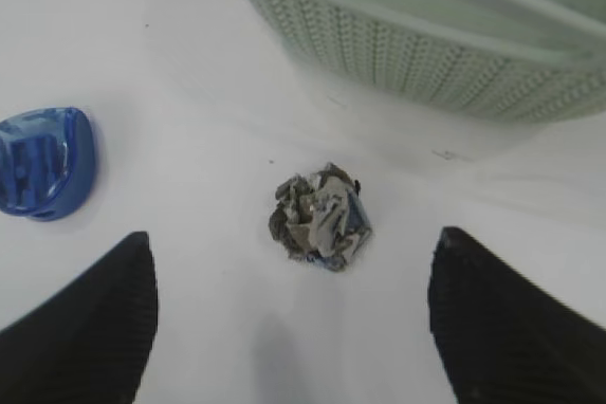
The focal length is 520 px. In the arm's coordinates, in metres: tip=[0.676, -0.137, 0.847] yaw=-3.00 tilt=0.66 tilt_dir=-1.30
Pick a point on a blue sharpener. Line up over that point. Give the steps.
Blue sharpener: at (37, 154)
Spot straight below the gripper: (302, 247)
Gap right in the image ≈ -0.094 m
Gap up in the image ≈ 0.034 m
Image right, in the arm's axes = (cos(yaw), sin(yaw)) = (cos(-3.00), sin(-3.00)) = (-0.990, -0.141)
Image up, in the arm's axes = (-sin(yaw), cos(yaw)) = (0.141, -0.990)
Move = gap right × image right + gap up × image up = -0.094 × (-0.990, -0.141) + 0.034 × (0.141, -0.990) = (0.098, -0.020) m
New position = tip + move = (0.676, -0.137) + (0.098, -0.020) = (0.774, -0.157) m
Length of the move = √(0.098² + (-0.020)²) = 0.100 m
Lined up already (within 0.02 m)? 0.100 ≥ 0.02, so no
